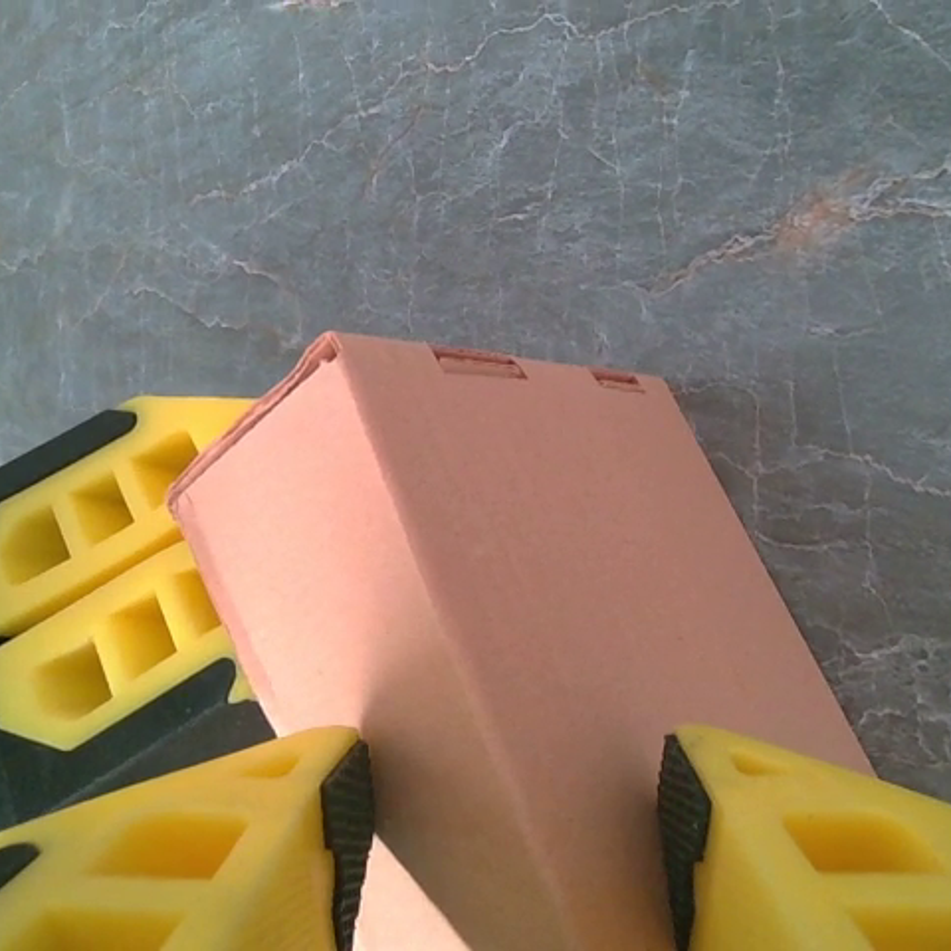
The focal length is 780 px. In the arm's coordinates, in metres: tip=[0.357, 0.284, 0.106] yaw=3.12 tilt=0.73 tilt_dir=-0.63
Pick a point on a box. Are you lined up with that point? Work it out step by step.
Box: at (488, 575)
Where the gripper would land if lowered vertically: (516, 760)
Error right in the picture: about -0.002 m
Error up in the picture: about 0.023 m
Picture right, in the arm's axes = (cos(yaw), sin(yaw)) = (cos(3.12), sin(3.12)) = (-1.000, 0.022)
Picture up, in the arm's axes = (-sin(yaw), cos(yaw)) = (-0.022, -1.000)
Move = error right * picture right + error up * picture up = -0.002 * (-1.000, 0.022) + 0.023 * (-0.022, -1.000) = (0.001, -0.023) m
Goal = tip + move = (0.357, 0.284) + (0.001, -0.023) = (0.358, 0.261) m
Length of the move = sqrt(0.001^2 + (-0.023)^2) = 0.023 m
Lined up (within 0.02 m)? 0.023 >= 0.02, so no
